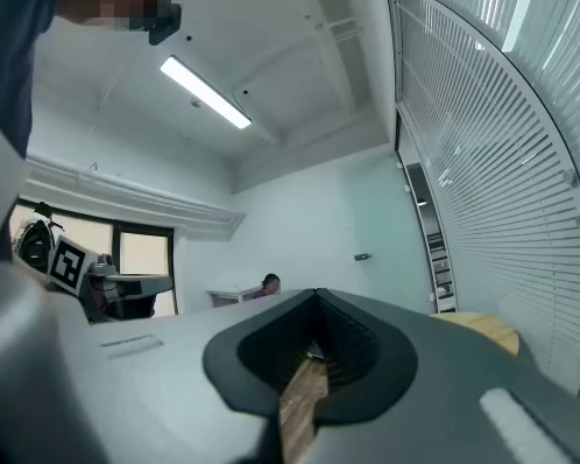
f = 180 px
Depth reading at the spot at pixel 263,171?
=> 3.30 m
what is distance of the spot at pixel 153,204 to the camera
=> 2.31 m
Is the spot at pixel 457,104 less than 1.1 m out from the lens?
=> Yes
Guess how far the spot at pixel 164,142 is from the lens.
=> 2.49 m
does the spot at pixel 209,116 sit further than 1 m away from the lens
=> Yes
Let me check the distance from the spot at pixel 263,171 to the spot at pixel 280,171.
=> 0.40 m
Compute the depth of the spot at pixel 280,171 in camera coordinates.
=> 3.09 m
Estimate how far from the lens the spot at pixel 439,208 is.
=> 1.06 m
